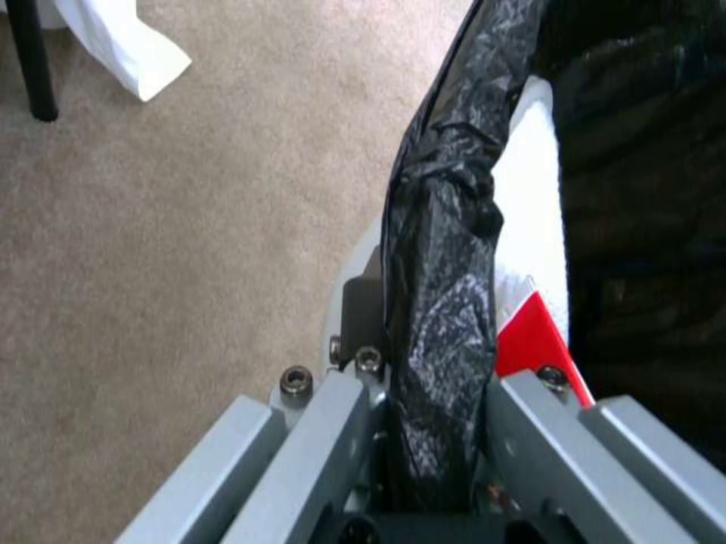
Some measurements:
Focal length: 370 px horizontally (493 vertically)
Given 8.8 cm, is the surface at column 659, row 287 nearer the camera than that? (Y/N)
N
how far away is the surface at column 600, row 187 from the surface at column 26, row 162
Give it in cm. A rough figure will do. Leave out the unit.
57
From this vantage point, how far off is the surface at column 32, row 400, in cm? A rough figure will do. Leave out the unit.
37
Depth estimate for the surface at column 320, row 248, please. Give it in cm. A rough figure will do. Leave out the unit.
60
